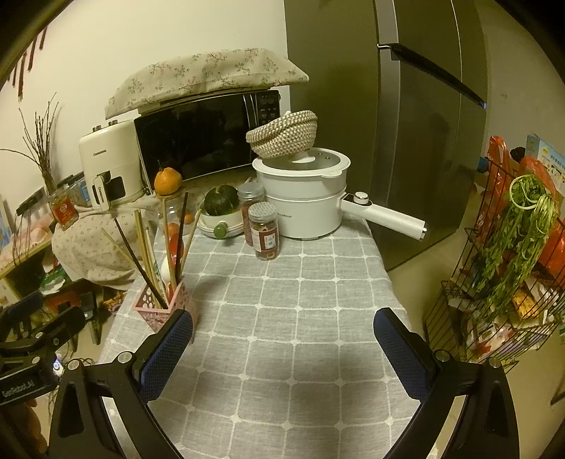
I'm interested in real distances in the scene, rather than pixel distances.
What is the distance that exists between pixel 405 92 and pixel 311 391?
0.653 metres

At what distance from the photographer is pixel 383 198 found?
1.864 ft

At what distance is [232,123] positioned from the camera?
555 mm

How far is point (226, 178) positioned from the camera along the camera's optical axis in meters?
0.678

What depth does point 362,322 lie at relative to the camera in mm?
346

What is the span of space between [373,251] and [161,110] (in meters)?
0.676

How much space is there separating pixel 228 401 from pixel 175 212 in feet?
1.654

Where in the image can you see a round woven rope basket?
(283,132)

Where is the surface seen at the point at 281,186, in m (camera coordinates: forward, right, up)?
(0.442, -0.006, 0.128)

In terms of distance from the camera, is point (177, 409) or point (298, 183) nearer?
point (177, 409)

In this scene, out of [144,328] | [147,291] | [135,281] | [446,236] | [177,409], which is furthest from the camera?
[446,236]

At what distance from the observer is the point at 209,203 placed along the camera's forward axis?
530 mm

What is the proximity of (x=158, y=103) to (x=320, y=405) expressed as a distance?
2.473 feet

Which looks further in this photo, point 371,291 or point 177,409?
point 371,291

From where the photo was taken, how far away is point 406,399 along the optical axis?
22.3 cm

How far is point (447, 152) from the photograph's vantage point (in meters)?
0.575

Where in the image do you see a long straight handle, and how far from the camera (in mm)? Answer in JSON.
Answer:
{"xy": [388, 217], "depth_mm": 420}

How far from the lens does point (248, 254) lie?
0.505 m

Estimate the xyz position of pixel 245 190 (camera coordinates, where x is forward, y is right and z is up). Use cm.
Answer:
(44.9, -8.3, 12.5)
